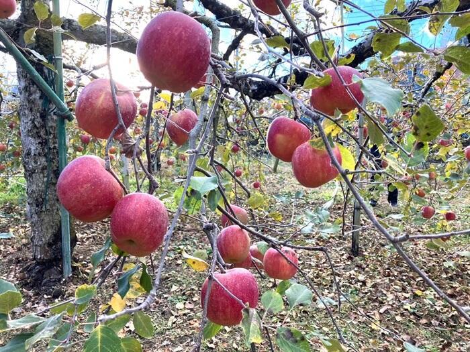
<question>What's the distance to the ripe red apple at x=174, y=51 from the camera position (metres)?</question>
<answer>Around 0.57 metres.</answer>
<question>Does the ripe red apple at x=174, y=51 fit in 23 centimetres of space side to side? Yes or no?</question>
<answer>Yes</answer>
